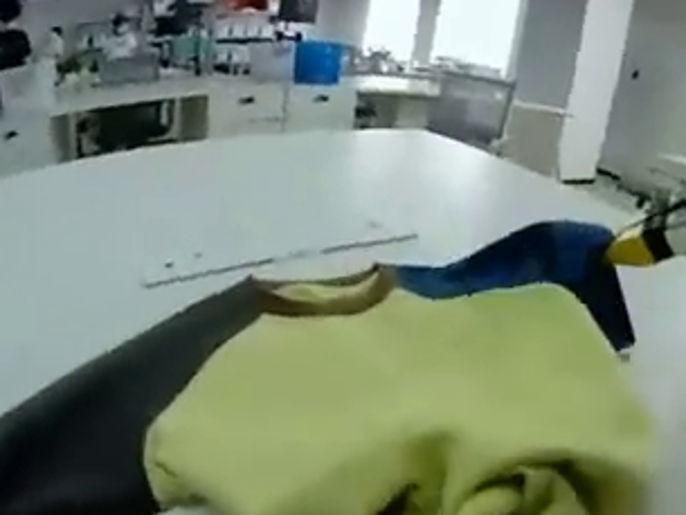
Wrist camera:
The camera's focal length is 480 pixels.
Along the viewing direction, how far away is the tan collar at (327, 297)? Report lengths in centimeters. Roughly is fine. It's 38 centimeters away.
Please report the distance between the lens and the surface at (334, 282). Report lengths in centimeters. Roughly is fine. About 42 centimeters from the camera.
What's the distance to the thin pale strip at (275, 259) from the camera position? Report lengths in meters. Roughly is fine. Its depth is about 0.46 meters.
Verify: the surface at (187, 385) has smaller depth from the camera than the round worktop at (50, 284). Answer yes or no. yes
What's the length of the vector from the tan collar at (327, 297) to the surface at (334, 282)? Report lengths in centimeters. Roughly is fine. It's about 4 centimeters.
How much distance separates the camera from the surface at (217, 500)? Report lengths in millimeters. Estimated at 195 millimeters.
